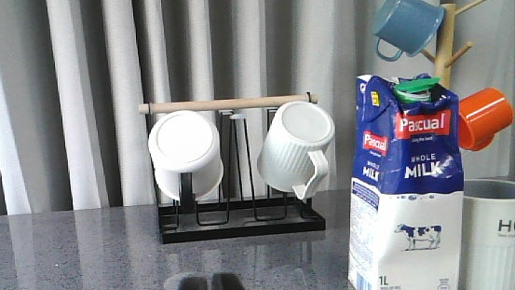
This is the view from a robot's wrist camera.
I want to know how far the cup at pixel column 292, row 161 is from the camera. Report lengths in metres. roughly 0.565 metres
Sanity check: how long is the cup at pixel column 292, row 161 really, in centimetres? roughly 11.9 centimetres
